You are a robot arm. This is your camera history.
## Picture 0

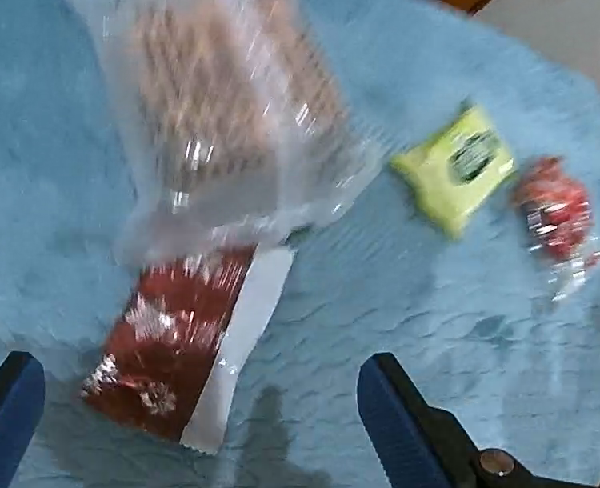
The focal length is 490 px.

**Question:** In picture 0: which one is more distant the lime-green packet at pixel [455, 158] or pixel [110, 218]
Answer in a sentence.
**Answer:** Between pixel [110, 218] and the lime-green packet at pixel [455, 158], the one that lies farther from the camera is the lime-green packet at pixel [455, 158].

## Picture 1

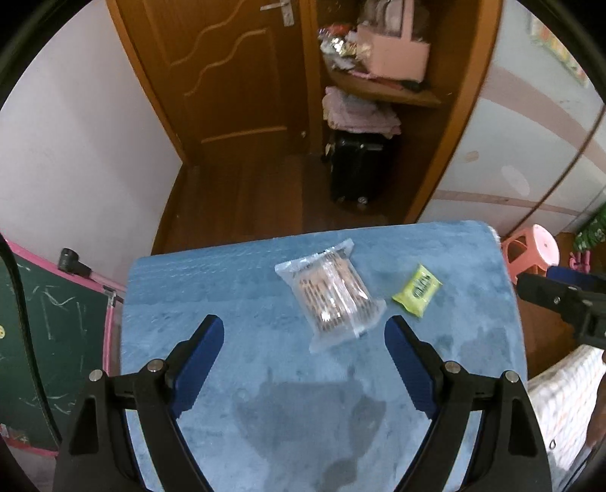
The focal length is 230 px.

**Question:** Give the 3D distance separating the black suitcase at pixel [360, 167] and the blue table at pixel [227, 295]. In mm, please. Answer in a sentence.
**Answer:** The direct distance between the black suitcase at pixel [360, 167] and the blue table at pixel [227, 295] works out to 811 millimeters.

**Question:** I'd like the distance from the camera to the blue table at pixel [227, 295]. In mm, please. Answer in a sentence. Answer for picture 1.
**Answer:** The distance from the camera to the blue table at pixel [227, 295] is 305 millimeters.

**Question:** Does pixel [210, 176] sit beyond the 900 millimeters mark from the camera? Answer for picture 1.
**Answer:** yes

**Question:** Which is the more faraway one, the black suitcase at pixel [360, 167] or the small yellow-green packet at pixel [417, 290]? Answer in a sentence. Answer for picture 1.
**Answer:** Between the black suitcase at pixel [360, 167] and the small yellow-green packet at pixel [417, 290], the one lying at greater depth is the black suitcase.

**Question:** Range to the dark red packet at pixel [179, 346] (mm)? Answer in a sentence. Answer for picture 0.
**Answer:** Seen from the camera, the dark red packet at pixel [179, 346] lies at a depth of 158 millimeters.

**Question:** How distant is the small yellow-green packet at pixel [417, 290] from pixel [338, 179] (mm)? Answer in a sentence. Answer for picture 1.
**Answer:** Pixel [338, 179] and the small yellow-green packet at pixel [417, 290] are 835 millimeters apart.

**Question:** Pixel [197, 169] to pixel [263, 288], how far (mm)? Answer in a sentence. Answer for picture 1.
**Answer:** A straight line from pixel [197, 169] to pixel [263, 288] would be 1368 millimeters long.

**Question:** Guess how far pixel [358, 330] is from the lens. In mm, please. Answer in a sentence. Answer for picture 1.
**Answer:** The distance between the lens and pixel [358, 330] is 258 millimeters.

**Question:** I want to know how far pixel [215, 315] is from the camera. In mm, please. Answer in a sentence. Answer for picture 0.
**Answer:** The depth of pixel [215, 315] is 166 millimeters.

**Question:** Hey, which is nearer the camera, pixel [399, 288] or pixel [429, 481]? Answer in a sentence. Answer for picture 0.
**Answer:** Between pixel [429, 481] and pixel [399, 288], the nearer to the camera turns out to be pixel [429, 481].

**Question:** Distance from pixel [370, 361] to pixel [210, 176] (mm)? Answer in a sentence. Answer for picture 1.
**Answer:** The distance from pixel [210, 176] to pixel [370, 361] is 1393 millimeters.

